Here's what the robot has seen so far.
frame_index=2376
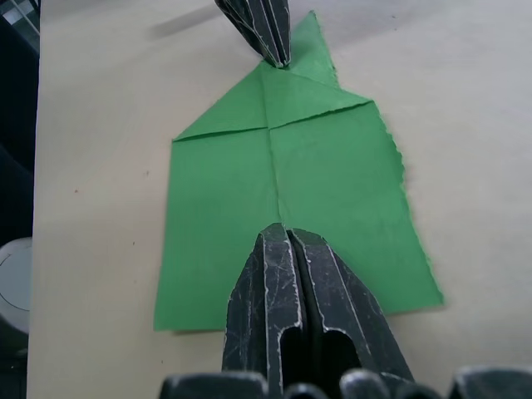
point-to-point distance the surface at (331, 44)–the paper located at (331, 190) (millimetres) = 69
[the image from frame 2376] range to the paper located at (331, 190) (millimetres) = 106
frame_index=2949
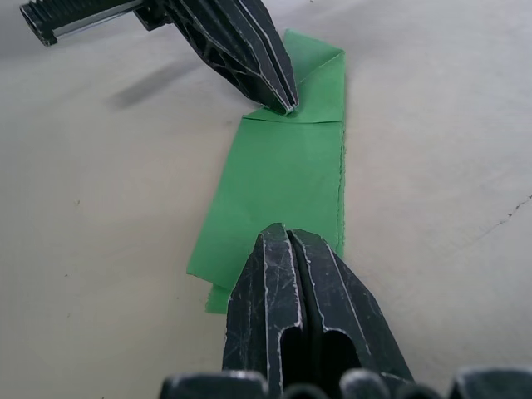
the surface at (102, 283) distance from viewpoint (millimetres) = 105
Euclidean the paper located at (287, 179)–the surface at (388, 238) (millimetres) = 40
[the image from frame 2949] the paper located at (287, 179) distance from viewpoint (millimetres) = 117
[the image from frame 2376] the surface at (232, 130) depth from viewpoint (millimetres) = 124
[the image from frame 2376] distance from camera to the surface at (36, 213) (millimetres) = 121
